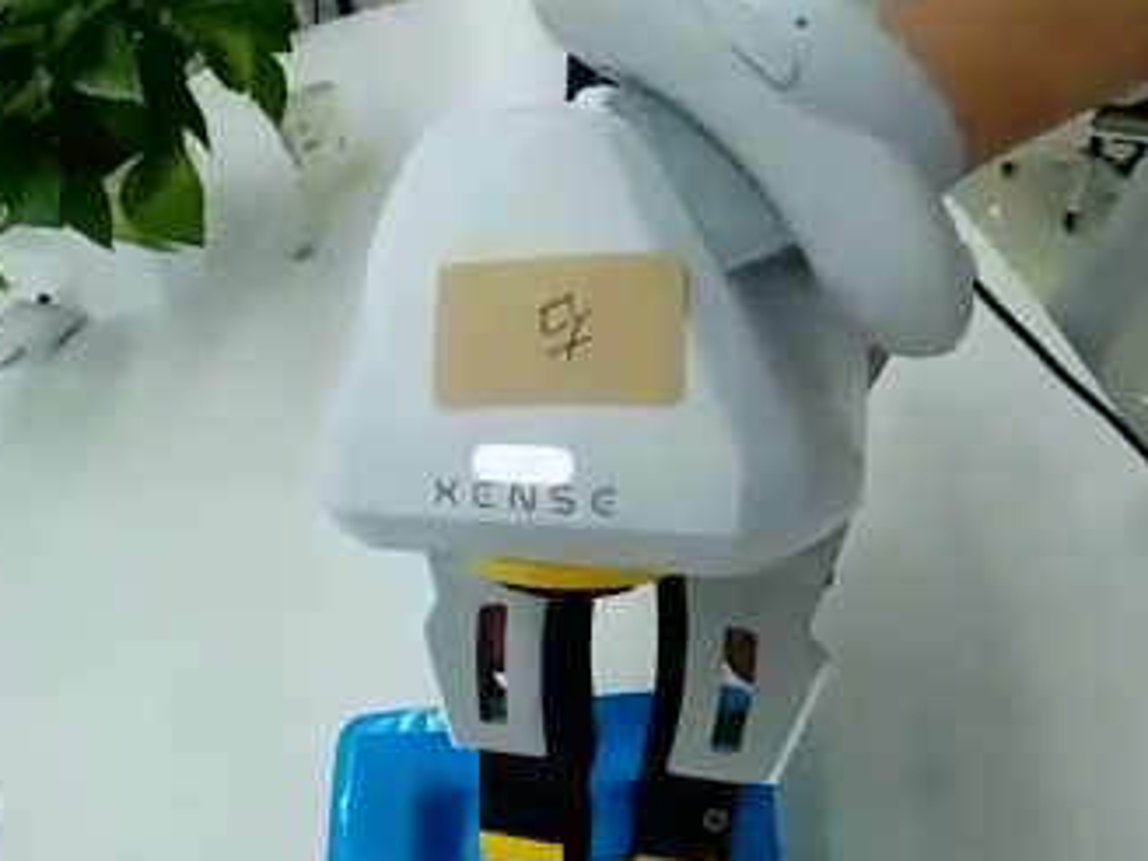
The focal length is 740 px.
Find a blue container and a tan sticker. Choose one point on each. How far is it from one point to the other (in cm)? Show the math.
Blue container: at (404, 789), depth ≈ 22.4 cm
Tan sticker: at (589, 327), depth ≈ 6.9 cm
Difference across the image ≈ 11.8 cm
Depth difference = 22.4 - 6.9 = 15.5 cm
Straight-line distance = √(difference across the image² + depth difference²) = √(11.8² + 15.5²) = 19.5 cm
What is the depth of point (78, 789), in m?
0.257
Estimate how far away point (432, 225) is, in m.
0.074
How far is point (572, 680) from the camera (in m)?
0.160
